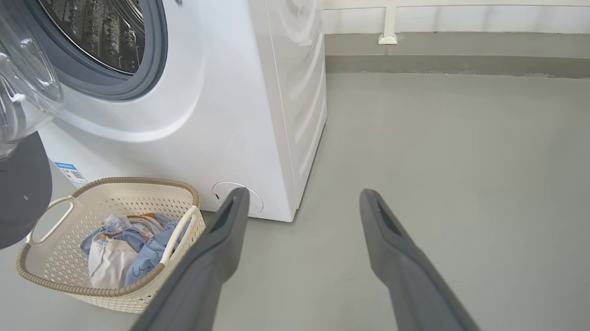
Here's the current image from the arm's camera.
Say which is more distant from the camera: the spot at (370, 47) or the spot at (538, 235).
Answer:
The spot at (370, 47)
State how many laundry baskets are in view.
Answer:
One basket
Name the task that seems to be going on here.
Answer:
Doing laundry
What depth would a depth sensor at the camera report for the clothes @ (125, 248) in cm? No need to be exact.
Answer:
Roughly 51cm
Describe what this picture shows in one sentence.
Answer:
A gripper's two dark grey fingers reach over a grey floor, with a white front-loading washing machine standing open beside a cream basket of clothes.
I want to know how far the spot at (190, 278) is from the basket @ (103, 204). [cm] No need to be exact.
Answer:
Roughly 65cm
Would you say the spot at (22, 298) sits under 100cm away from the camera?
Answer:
Yes
